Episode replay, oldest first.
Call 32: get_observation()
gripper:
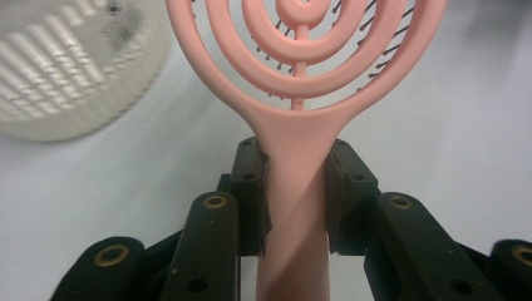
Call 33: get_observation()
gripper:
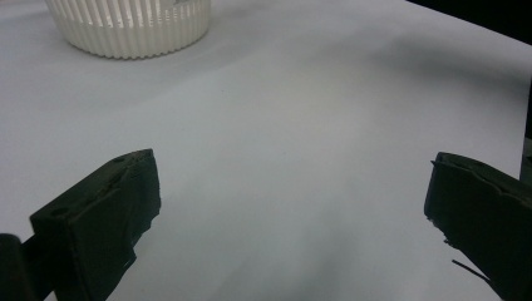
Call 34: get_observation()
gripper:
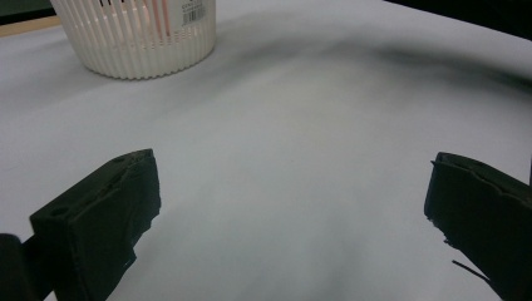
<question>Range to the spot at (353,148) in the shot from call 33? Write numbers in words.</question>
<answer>twenty-one centimetres</answer>
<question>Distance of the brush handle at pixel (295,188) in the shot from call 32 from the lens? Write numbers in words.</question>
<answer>nine centimetres</answer>
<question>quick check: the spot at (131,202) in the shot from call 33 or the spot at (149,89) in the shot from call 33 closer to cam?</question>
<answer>the spot at (131,202) in the shot from call 33</answer>
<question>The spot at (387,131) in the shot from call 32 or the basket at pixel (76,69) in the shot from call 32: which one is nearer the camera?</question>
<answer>the basket at pixel (76,69) in the shot from call 32</answer>
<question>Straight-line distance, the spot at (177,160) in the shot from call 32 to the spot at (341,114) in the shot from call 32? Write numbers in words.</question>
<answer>thirteen centimetres</answer>
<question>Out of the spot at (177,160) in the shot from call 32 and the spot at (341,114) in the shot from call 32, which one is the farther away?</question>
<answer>the spot at (177,160) in the shot from call 32</answer>
